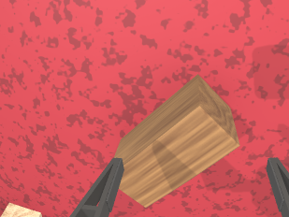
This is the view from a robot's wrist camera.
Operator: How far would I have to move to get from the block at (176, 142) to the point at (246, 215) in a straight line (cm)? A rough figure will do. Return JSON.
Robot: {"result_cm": 14}
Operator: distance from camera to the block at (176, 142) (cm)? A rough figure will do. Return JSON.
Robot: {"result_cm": 15}
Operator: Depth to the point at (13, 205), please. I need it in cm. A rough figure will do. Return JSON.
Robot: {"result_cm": 28}
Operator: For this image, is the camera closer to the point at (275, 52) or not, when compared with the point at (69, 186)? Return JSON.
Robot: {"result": true}
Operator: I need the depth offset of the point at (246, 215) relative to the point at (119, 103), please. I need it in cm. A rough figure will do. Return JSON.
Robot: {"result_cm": 4}
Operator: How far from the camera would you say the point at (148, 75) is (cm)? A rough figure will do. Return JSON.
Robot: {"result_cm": 18}
